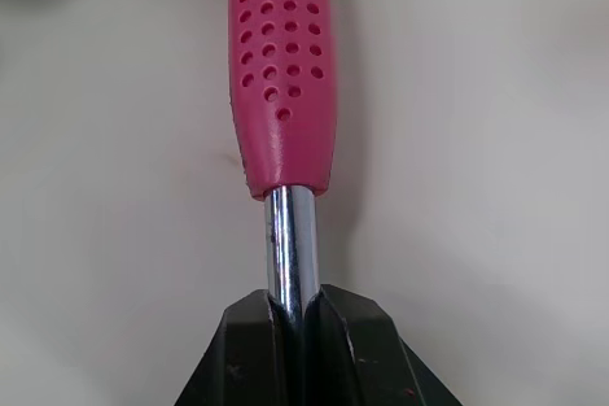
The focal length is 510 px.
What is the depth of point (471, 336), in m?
0.098
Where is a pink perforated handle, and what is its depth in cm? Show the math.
Pixel: (283, 87)
Endpoints: (230, 75), (333, 72)
Apparent size = √((333 - 230)² + (75 - 72)²) = 103 px
Actual size ≈ 2.0 cm
Depth = focal length × actual size / apparent size = 510 × 2.0 / 103 = 9.9 cm
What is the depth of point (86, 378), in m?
0.103
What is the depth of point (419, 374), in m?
0.068
